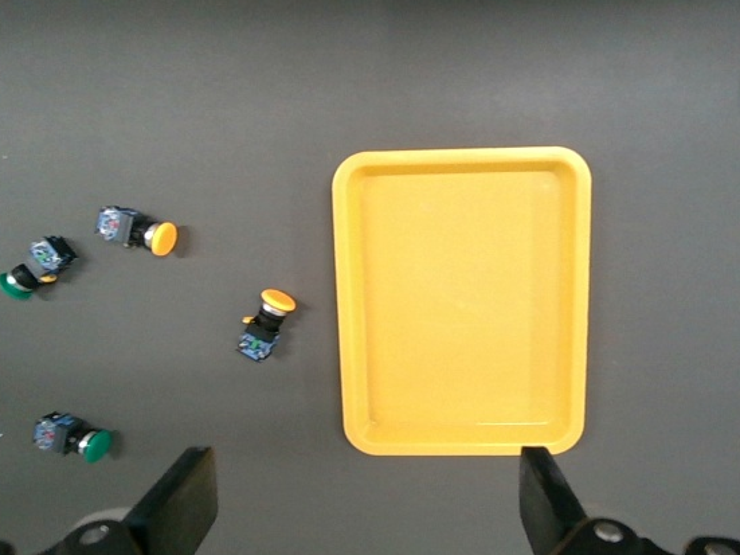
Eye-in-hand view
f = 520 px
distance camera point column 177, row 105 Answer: About 22.6 inches
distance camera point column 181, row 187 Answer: About 23.6 inches
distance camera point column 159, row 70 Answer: About 22.4 inches
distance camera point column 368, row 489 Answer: About 24.5 inches
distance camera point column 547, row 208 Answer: About 22.1 inches
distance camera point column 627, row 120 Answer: About 21.0 inches
